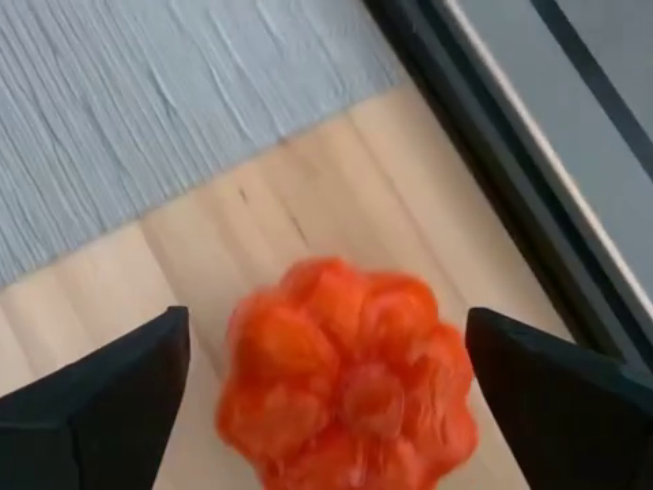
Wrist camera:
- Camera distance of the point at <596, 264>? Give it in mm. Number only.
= 182
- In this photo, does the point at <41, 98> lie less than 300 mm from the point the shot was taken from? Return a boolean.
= true
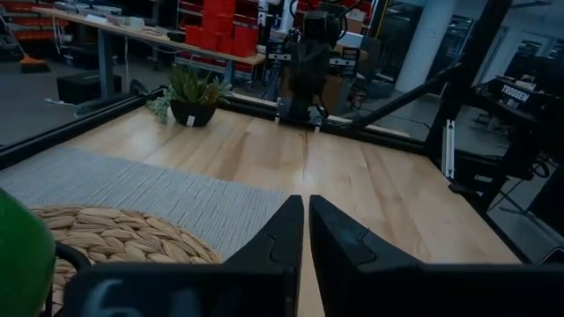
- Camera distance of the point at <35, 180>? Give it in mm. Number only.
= 357
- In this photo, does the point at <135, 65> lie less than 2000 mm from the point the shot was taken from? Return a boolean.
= false
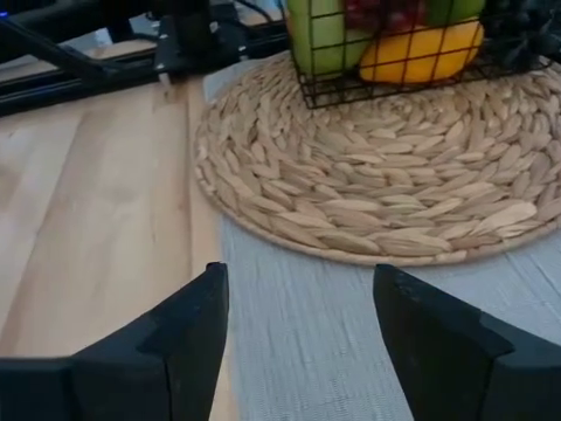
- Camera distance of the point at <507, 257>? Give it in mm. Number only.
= 249
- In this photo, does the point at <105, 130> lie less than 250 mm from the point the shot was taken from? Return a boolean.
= false
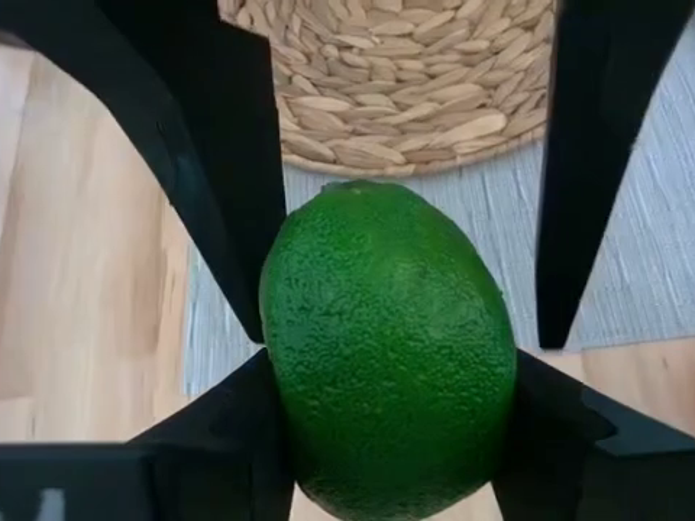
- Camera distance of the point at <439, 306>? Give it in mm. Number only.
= 77
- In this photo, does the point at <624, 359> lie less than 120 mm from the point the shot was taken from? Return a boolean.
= false
